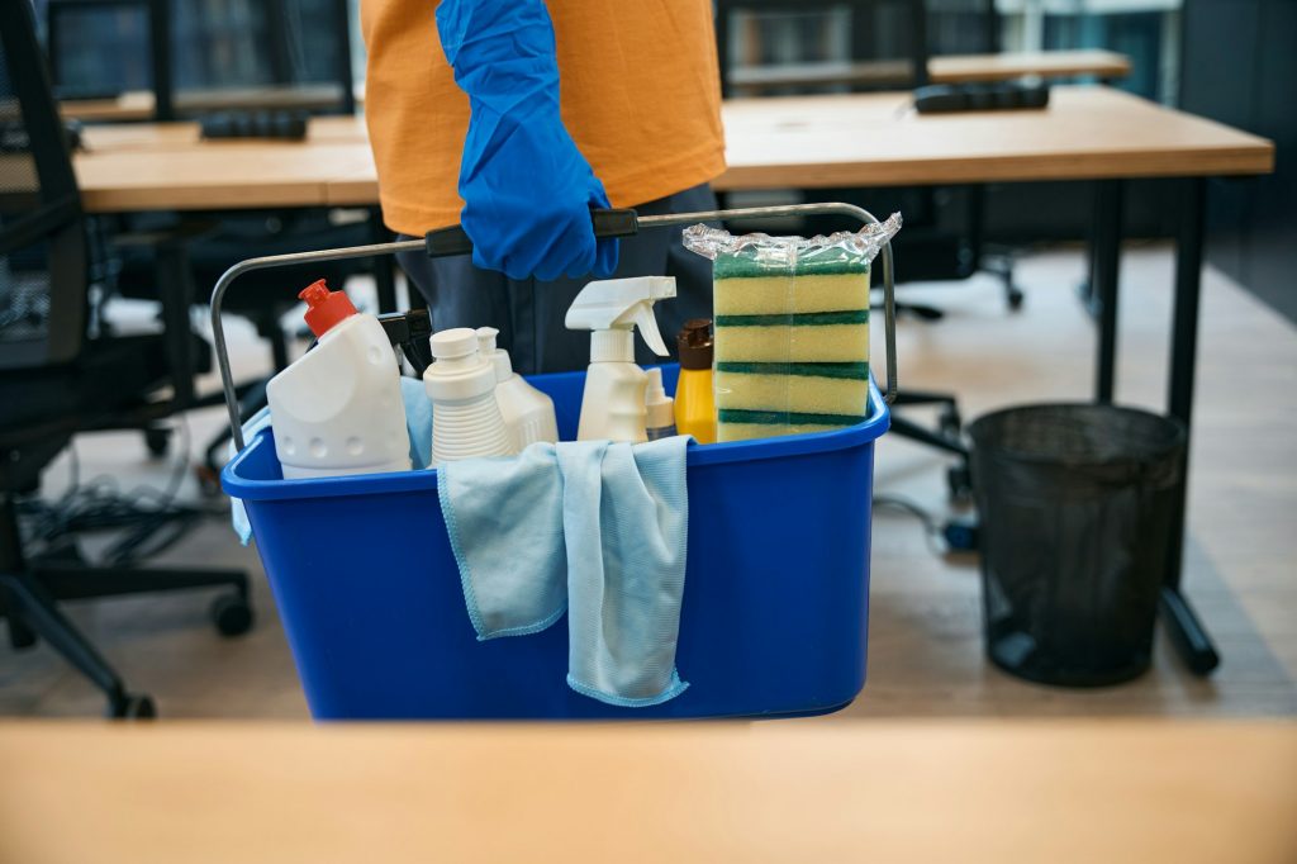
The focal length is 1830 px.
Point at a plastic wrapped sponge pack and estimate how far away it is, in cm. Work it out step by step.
Position in the image: (789, 328)
Edge pixels: (780, 432), (797, 237)
Size in pixels = √((797 - 780)² + (432 - 237)²) = 196 px
True size ≈ 11.0 cm
Depth = focal length · true size / size in pixels = 1830 · 11.0 / 196 = 102.7 cm
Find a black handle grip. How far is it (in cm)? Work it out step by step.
Position in the image: (597, 218)
Edge pixels: (426, 245), (636, 221)
Size in pixels = √((636 - 426)² + (245 - 221)²) = 211 px
True size ≈ 12.6 cm
Depth = focal length · true size / size in pixels = 1830 · 12.6 / 211 = 109.3 cm
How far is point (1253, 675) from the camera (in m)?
2.033
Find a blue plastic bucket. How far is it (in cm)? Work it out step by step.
Position in the image: (731, 599)
Edge pixels: (279, 594), (865, 574)
Size in pixels = √((865 - 279)² + (594 - 574)²) = 586 px
True size ≈ 33.0 cm
Depth = focal length · true size / size in pixels = 1830 · 33.0 / 586 = 103.1 cm
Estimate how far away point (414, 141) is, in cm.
133.4
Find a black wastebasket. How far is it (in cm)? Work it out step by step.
Position in the image: (1073, 537)
Edge pixels: (1065, 683), (1081, 406)
Size in pixels = √((1081 - 1065)² + (683 - 406)²) = 277 px
True size ≈ 30.3 cm
Depth = focal length · true size / size in pixels = 1830 · 30.3 / 277 = 200.2 cm
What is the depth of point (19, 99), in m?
2.028
